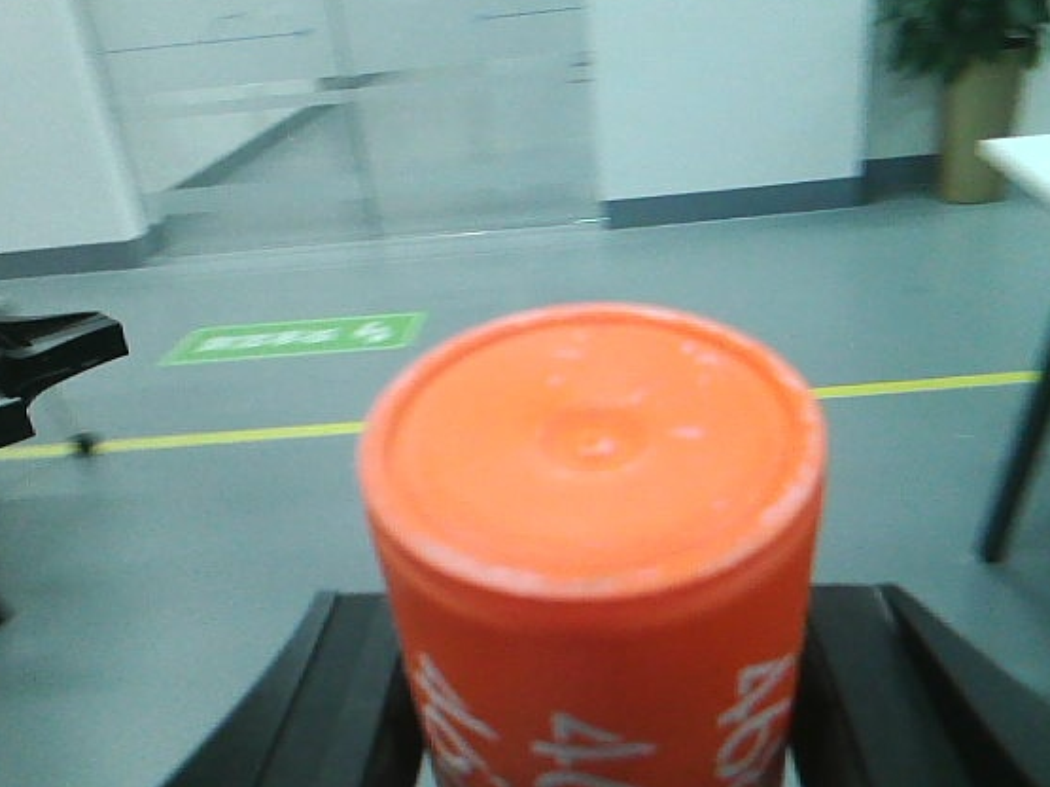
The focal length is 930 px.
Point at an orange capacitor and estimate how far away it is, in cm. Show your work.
Location: (593, 542)
Endpoints: (388, 591), (808, 591)
Size in pixels = 808 - 388 = 420 px
True size ≈ 3.7 cm
Depth = focal length × true size / size in pixels = 930 × 3.7 / 420 = 8.2 cm
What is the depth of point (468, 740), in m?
0.084
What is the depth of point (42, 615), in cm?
180.3
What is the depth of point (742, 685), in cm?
8.1
